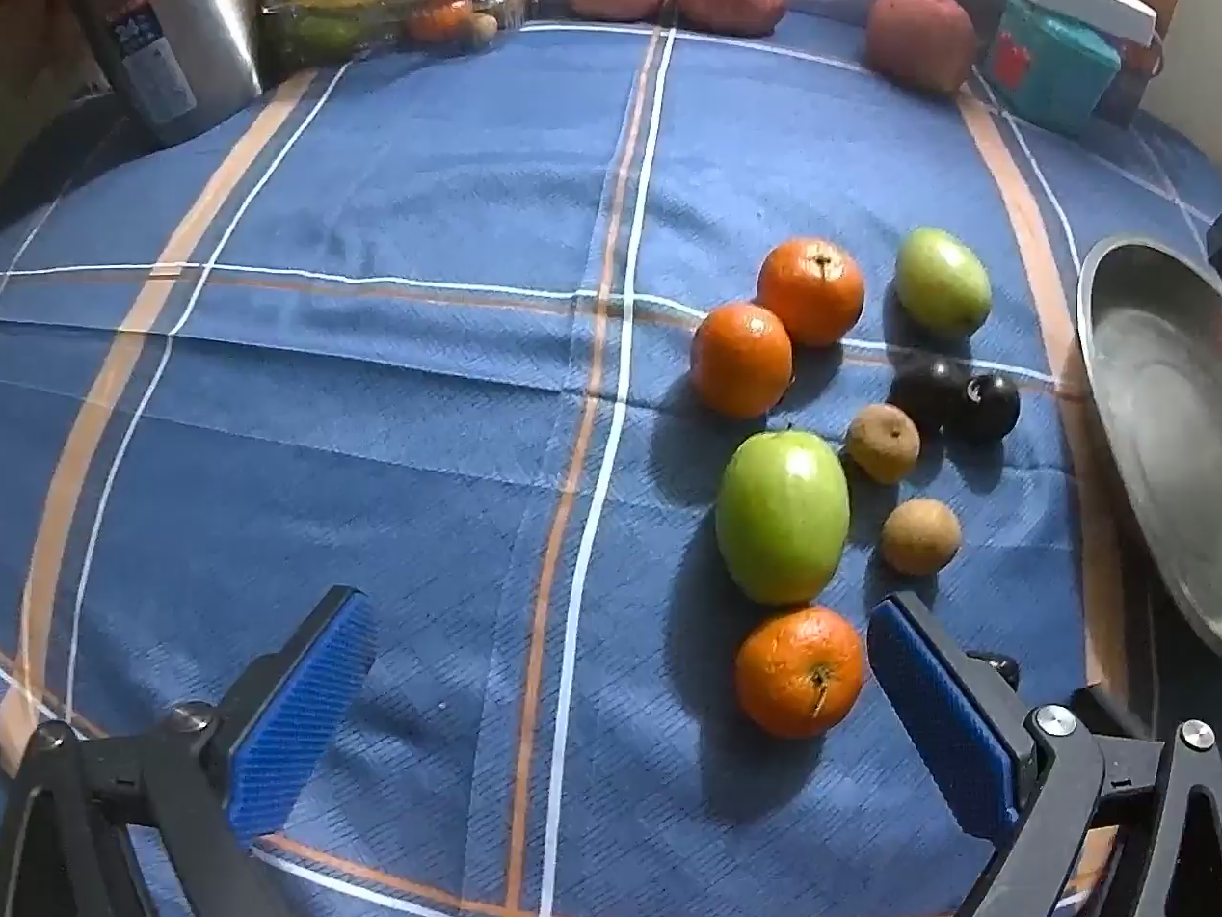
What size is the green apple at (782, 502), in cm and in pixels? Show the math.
Actual span ≈ 4.8 cm
Edges: (782, 431), (782, 604)
Span in the image = 604 - 431 = 173 px
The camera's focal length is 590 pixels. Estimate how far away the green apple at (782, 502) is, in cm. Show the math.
Depth = focal length · actual span / span in the image = 590 · 4.8 / 173 = 16.4 cm
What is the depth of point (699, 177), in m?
0.25
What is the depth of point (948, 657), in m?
0.08
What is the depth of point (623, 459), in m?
0.19
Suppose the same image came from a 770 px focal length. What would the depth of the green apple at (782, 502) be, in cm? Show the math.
Depth = focal length · actual span / span in the image = 770 · 4.8 / 173 = 21.4 cm
